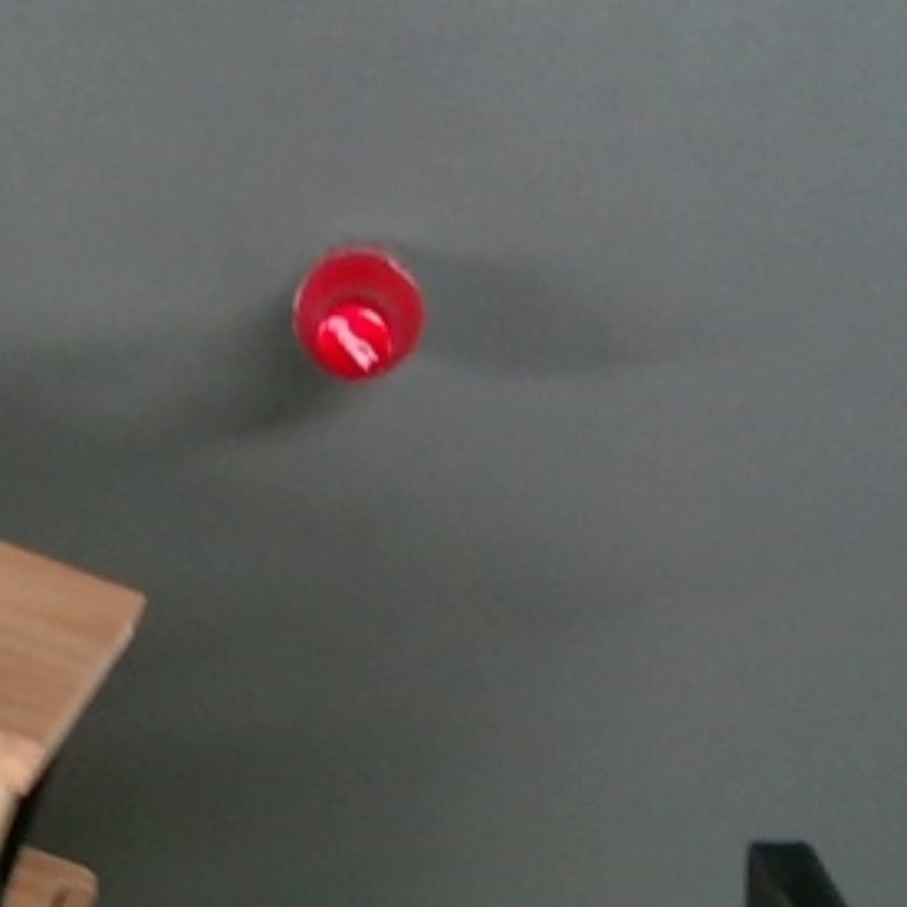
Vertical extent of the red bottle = 18.3 cm
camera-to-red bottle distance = 44.7 cm
